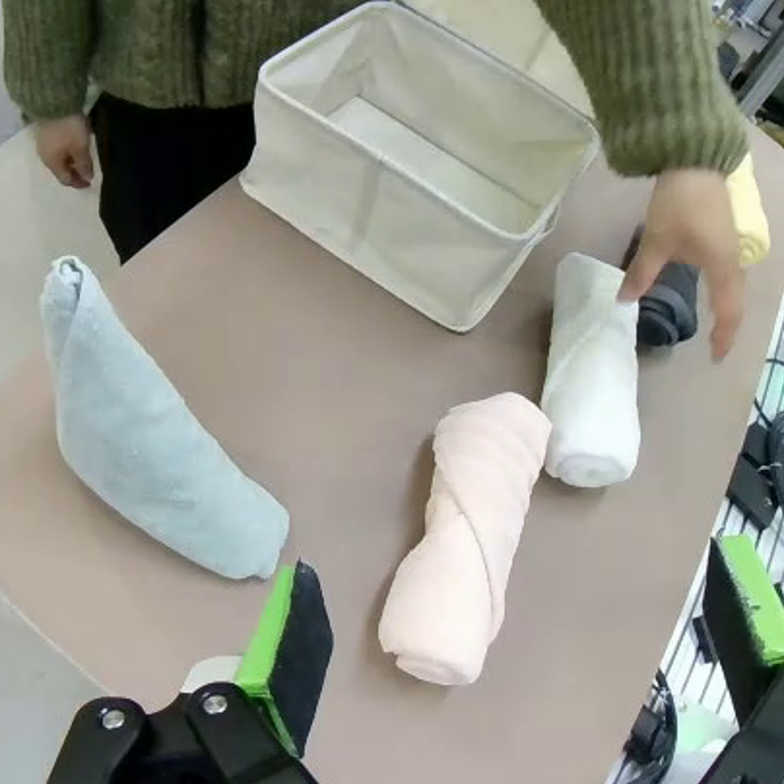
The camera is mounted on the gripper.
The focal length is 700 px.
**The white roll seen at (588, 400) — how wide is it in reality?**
80 mm.

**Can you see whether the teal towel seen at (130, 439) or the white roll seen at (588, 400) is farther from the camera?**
The white roll.

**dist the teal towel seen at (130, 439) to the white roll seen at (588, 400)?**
369 mm.

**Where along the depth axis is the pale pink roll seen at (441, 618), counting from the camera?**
457 mm.

